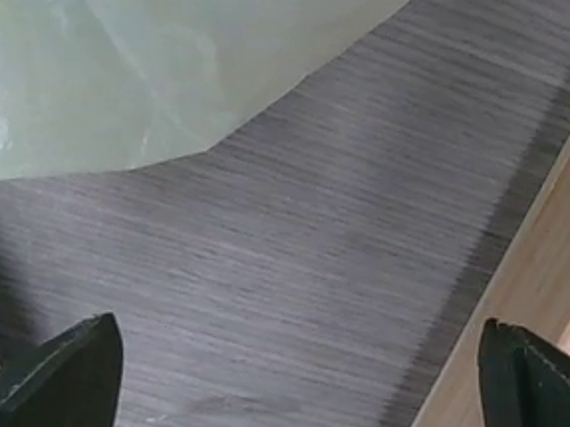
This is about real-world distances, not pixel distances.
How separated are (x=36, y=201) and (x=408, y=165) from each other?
115 mm

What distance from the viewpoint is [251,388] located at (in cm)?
25.9

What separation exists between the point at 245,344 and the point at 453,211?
8.1cm

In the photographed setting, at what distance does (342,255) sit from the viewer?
25.2cm

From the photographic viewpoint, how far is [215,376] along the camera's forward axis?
257 millimetres

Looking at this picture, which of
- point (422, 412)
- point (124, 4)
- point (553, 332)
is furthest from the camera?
point (422, 412)

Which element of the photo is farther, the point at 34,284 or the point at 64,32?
the point at 34,284

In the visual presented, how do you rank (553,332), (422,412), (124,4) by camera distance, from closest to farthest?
(124,4) → (553,332) → (422,412)

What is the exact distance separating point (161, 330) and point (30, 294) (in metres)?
0.042

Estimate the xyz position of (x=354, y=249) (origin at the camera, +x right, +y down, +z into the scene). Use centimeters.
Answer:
(2.3, 1.2, 25.2)

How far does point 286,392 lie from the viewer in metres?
0.261

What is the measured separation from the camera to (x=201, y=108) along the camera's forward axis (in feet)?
0.541

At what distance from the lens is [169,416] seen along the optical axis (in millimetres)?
259

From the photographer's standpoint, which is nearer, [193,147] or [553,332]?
[193,147]

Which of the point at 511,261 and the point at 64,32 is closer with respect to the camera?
the point at 64,32

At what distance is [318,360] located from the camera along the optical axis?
26.0 centimetres

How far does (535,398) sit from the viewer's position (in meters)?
0.118

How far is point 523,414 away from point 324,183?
0.429 feet

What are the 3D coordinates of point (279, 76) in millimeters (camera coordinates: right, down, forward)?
(-1, -27, 156)

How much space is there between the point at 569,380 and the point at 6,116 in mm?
117

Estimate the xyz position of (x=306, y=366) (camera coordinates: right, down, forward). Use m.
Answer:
(0.007, 0.051, 0.260)

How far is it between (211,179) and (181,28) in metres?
0.099

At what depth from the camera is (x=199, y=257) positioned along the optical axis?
0.247 meters
